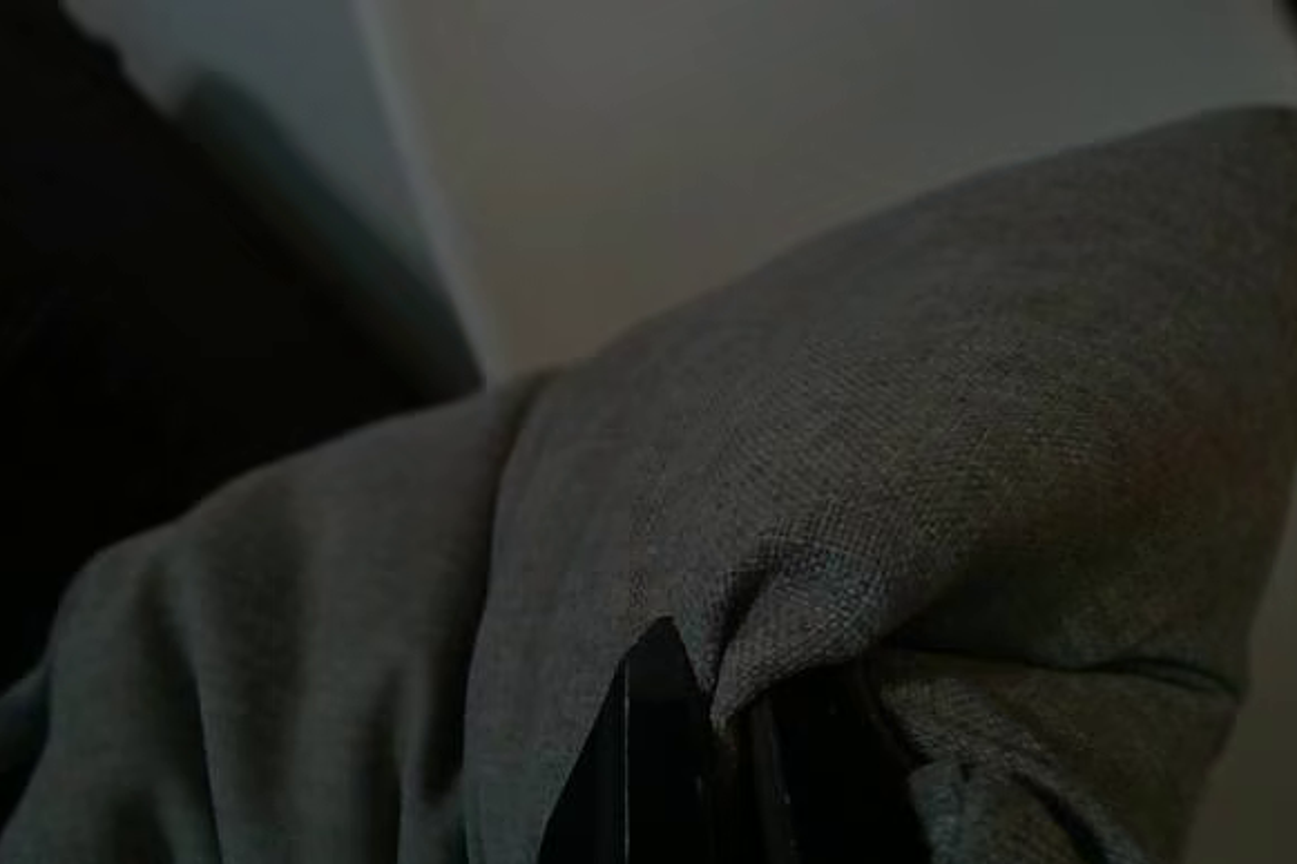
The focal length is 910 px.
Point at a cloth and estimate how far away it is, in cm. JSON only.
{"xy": [853, 516], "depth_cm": 8.6}
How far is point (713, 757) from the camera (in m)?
0.08
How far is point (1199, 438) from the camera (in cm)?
10.8
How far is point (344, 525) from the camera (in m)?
0.17
